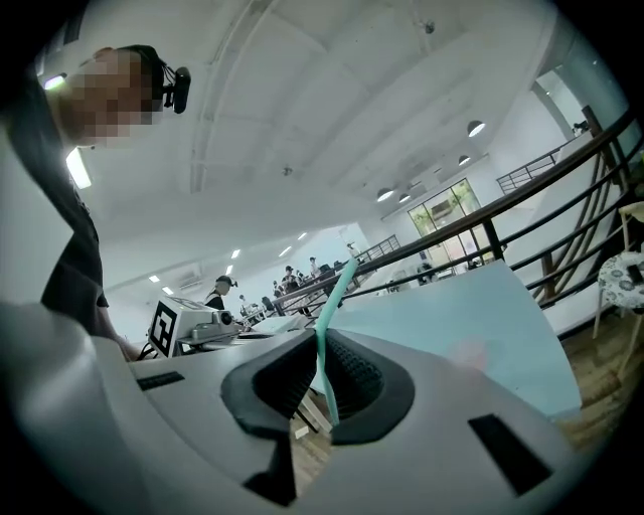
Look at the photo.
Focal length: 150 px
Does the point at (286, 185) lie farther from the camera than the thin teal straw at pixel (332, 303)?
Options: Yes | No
Yes
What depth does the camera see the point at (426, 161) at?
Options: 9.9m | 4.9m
4.9m
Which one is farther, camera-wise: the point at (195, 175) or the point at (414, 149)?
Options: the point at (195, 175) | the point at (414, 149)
the point at (414, 149)
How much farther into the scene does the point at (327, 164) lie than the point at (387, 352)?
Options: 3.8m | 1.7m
3.8m
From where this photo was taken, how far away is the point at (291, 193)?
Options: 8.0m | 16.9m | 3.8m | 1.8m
3.8m
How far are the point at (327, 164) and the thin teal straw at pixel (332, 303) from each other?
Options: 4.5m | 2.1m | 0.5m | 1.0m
4.5m
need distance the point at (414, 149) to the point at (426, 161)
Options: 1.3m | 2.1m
1.3m
